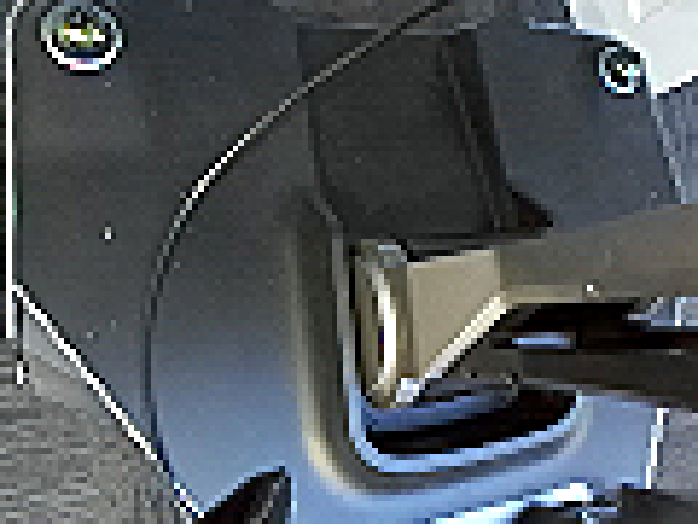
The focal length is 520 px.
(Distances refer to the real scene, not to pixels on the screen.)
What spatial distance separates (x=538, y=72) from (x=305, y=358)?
0.391 metres

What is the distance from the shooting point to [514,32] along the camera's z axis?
21.87 inches

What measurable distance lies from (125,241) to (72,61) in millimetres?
141

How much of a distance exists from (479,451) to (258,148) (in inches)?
11.68

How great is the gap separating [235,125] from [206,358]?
0.188 metres

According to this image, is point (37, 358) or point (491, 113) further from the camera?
point (491, 113)

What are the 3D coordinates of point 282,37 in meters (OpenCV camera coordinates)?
(-0.059, -0.196, 0.462)

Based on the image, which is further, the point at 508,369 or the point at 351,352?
the point at 351,352

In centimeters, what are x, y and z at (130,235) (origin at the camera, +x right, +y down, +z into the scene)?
(-15.8, -1.9, 38.0)

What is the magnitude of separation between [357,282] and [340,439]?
115 millimetres

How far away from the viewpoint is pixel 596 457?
457mm

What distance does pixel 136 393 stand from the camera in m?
0.356

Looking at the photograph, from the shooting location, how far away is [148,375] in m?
0.361

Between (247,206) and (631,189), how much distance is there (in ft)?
1.329

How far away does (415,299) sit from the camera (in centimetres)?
31.1

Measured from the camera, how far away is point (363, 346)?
14.63 inches

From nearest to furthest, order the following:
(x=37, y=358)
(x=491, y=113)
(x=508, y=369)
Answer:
(x=508, y=369)
(x=37, y=358)
(x=491, y=113)

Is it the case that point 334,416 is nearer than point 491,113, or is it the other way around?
point 334,416

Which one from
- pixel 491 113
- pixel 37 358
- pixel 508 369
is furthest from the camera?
pixel 491 113

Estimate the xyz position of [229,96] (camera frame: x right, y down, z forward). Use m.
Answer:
(-0.098, -0.136, 0.432)

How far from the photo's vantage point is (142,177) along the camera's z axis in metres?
0.393

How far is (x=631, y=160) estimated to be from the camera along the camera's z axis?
0.561 meters

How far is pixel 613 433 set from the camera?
46.8 cm
